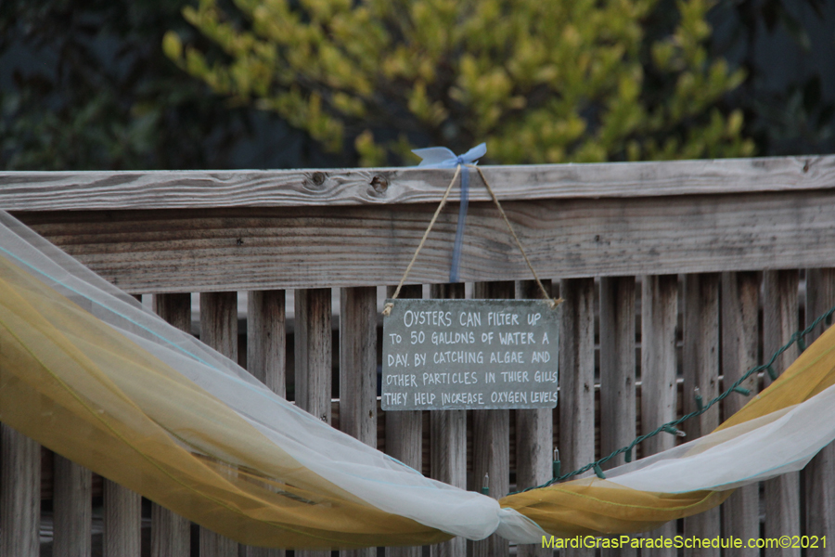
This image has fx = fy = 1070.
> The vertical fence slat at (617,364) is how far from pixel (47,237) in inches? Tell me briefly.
22.8 inches or so.
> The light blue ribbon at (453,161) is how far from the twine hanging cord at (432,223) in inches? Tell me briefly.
2.7 inches or so.
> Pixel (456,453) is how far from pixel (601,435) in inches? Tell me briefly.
6.6 inches or so.
